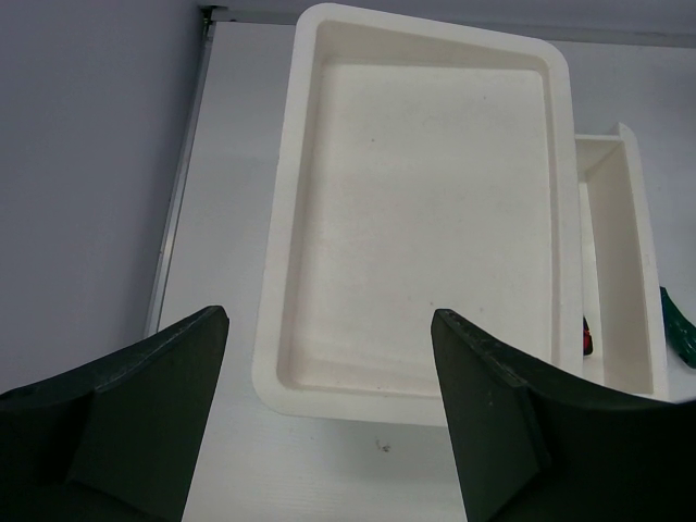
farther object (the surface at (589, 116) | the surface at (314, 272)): The surface at (589, 116).
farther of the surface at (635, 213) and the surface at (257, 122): The surface at (257, 122).
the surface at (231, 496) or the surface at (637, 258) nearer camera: The surface at (637, 258).
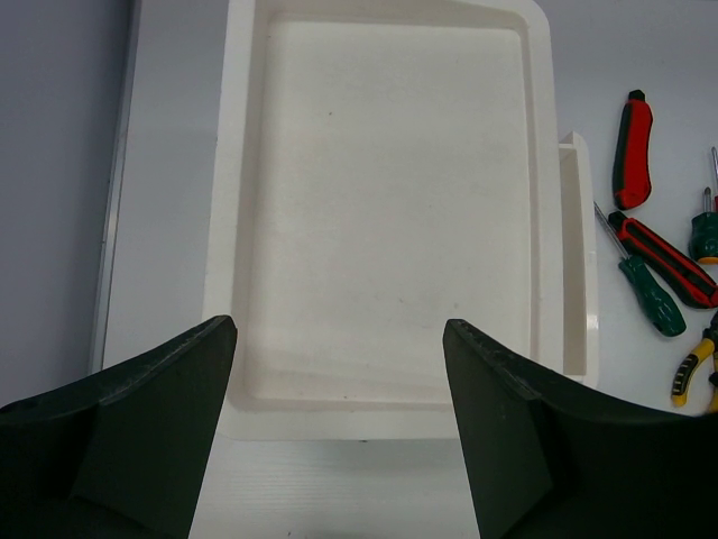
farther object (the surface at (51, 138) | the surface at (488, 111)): The surface at (51, 138).
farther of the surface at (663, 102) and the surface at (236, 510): The surface at (663, 102).
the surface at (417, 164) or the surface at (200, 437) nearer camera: The surface at (200, 437).
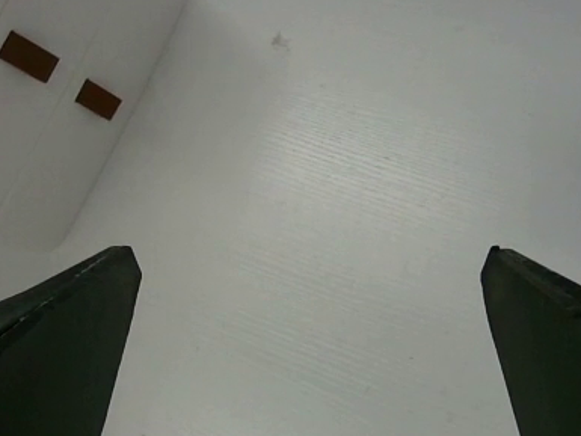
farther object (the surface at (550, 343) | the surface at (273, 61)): The surface at (273, 61).
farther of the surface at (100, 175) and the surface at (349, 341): The surface at (100, 175).
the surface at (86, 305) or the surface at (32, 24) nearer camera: The surface at (86, 305).
